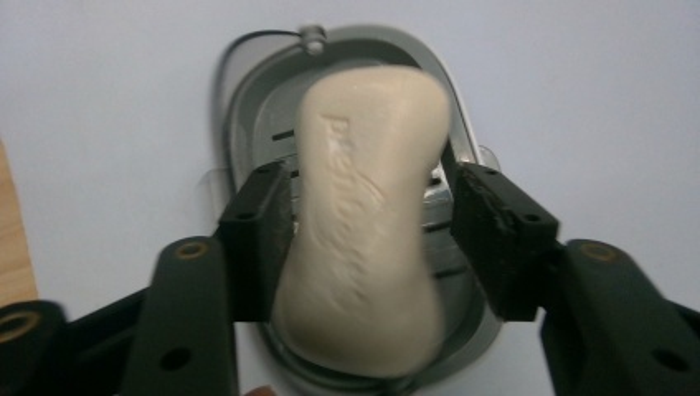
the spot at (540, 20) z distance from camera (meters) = 0.178
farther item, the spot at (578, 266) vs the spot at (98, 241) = spot at (98, 241)
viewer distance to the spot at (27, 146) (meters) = 0.165
